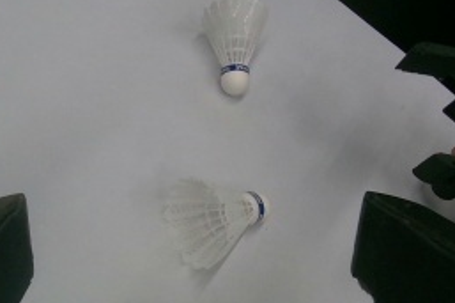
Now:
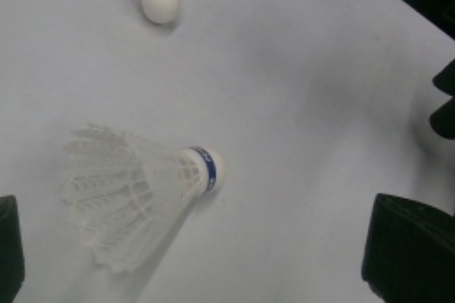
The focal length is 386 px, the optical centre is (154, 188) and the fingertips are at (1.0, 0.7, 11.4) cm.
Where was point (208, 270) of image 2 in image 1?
[252, 274]
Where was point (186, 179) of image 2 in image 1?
[244, 214]
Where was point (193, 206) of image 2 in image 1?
[247, 231]
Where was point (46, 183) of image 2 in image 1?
[153, 207]
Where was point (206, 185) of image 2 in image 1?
[257, 218]
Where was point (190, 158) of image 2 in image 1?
[248, 200]
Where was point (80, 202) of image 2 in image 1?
[174, 221]
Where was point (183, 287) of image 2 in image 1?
[235, 284]
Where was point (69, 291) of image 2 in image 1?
[162, 277]
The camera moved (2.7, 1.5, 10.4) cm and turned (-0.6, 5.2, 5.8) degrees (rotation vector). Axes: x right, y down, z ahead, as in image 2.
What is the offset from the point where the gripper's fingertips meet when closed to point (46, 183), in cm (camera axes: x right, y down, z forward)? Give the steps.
Match in image 1: (153, 207)
Lens distortion: small
Without the rotation = (153, 207) rotated by (0.6, -5.2, -5.8) degrees = (120, 205)
Shift in x = 120 − 46 = 74 px
Pixels from centre = 120 − 154 = -34 px
Depth = (focal length × move right − pixels from centre × move ahead) / shift = (386 × 2.7 − (-34) × 10.4) / 74 = (1042.2 − (-353.6)) / 74 = 1395.8 / 74 = 18.9 cm
Right of the camera = (x − centre x) × depth / focal length = (46 − 154) × 18.9 / 386 = -5.3 cm
Down from the camera = (y − centre y) × depth / focal length = (183 − 188) × 18.9 / 386 = -0.2 cm
From the fingertips = (right, down, depth) − fingertips = (-5.3, -0.2, 18.9) − (1.0, 0.7, 11.4) = (-6.3, -0.9, 7.5) cm
Would the fingertips close on that exact spot? no
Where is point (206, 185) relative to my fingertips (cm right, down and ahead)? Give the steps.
Match in image 1: (257, 218)
Lens distortion: small
Without the rotation = (257, 218) rotated by (0.6, -5.2, -5.8) degrees = (222, 205)
Shift in y = 205 − 185 = 20 px
Pixels from centre = 205 − 188 = 17 px
Depth = (focal length × move down − pixels from centre × move ahead) / shift = (386 × 1.5 − 17 × 10.4) / 20 = (579 − 176.8) / 20 = 402.2 / 20 = 20.1 cm
Right of the camera = (x − centre x) × depth / focal length = (206 − 154) × 20.1 / 386 = 2.7 cm
Down from the camera = (y − centre y) × depth / focal length = (185 − 188) × 20.1 / 386 = -0.2 cm
From the fingertips = (right, down, depth) − fingertips = (2.7, -0.2, 20.1) − (1.0, 0.7, 11.4) = (1.7, -0.9, 8.7) cm
Would the fingertips close on that exact spot? no
